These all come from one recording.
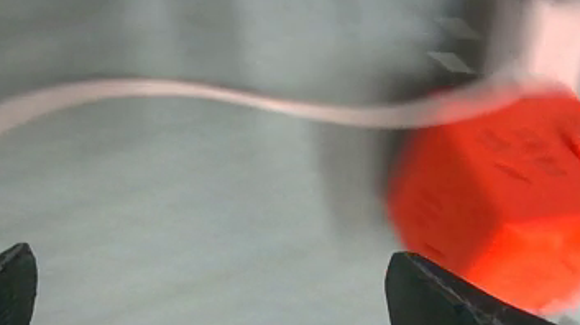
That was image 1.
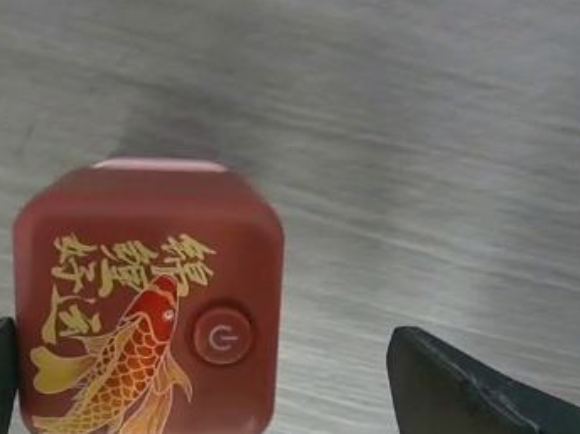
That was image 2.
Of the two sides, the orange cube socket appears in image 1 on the right.
